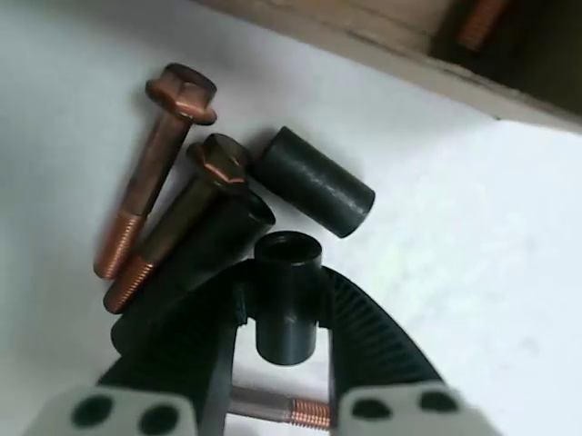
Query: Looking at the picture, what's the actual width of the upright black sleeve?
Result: about 0.7 inches
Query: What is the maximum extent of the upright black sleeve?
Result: about 1.6 inches
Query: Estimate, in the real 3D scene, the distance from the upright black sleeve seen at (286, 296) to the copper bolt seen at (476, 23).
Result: about 3.5 inches
